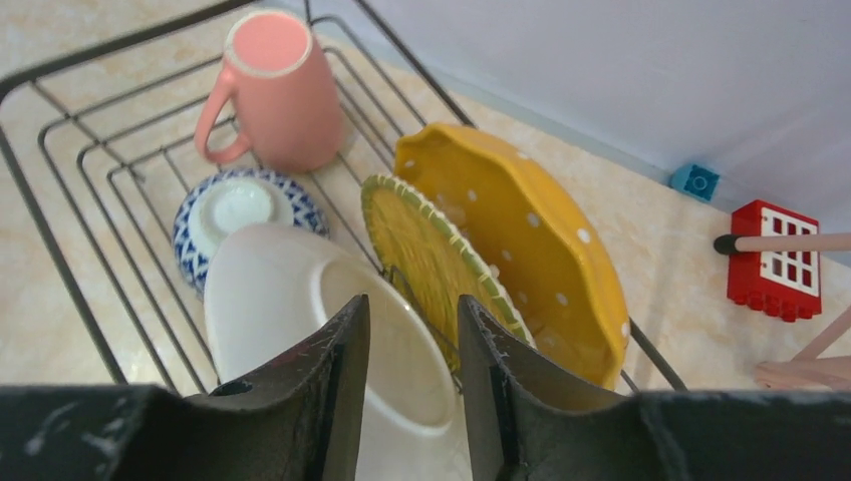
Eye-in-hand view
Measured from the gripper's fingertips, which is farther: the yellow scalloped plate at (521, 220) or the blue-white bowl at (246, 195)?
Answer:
the blue-white bowl
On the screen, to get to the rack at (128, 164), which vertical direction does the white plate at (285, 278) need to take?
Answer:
up
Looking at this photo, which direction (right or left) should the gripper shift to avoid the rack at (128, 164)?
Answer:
right
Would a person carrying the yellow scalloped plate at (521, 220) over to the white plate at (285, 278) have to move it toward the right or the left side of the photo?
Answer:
left
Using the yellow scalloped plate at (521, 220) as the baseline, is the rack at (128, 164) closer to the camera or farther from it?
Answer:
farther
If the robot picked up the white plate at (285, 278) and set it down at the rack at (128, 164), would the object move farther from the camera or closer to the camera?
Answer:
farther
